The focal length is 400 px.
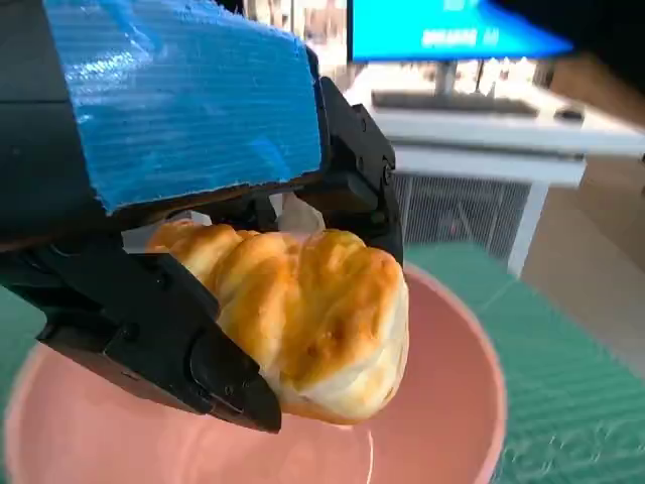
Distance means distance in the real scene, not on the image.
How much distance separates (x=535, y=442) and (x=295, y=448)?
144 mm

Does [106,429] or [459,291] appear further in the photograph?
[459,291]

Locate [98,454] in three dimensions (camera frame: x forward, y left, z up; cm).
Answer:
(15.7, 8.9, -8.4)

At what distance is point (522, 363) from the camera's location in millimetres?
295

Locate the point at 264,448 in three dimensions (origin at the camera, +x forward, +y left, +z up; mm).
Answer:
(220, 32, -114)

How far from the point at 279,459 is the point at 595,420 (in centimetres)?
20.1

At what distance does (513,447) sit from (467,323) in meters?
0.099

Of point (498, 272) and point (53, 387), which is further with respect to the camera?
point (498, 272)

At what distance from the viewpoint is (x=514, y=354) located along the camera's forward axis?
30.3 centimetres

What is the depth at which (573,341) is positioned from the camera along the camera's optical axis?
1.046ft

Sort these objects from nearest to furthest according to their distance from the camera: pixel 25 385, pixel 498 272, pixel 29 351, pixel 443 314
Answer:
pixel 25 385, pixel 443 314, pixel 29 351, pixel 498 272

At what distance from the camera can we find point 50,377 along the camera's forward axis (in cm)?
14.8

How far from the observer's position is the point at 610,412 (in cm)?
25.6

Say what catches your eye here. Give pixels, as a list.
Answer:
- golden braided bread roll [302, 313]

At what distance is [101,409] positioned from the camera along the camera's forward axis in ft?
0.548

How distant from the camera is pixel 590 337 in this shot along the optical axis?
32.3cm

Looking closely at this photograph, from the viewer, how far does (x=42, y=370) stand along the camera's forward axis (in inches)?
5.74

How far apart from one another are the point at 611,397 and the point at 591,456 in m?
0.060
